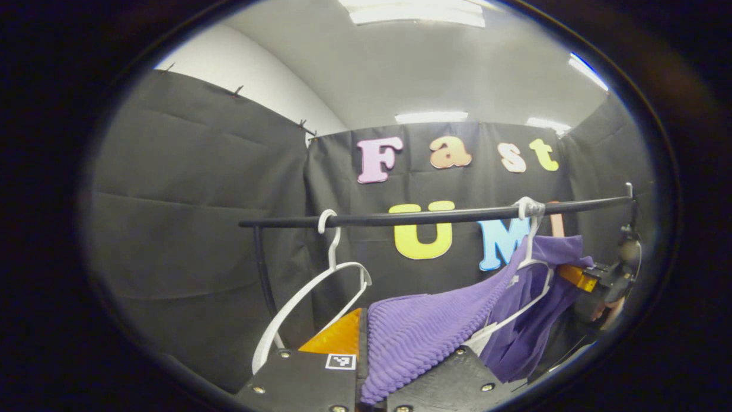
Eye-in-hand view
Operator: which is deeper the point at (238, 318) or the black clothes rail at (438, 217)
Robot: the point at (238, 318)
